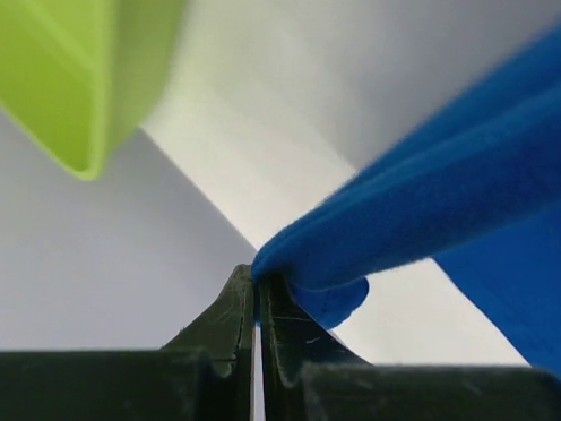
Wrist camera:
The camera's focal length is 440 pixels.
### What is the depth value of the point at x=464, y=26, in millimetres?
180 mm or so.

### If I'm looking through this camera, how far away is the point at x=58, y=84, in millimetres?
Roughly 370 mm from the viewpoint.

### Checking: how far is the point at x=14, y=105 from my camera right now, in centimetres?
Approximately 35.8 cm.

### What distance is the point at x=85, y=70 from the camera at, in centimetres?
Its depth is about 37.5 cm.

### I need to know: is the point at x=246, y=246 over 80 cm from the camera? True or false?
false

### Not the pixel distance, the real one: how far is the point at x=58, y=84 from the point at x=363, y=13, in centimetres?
Close to 28.4 cm.

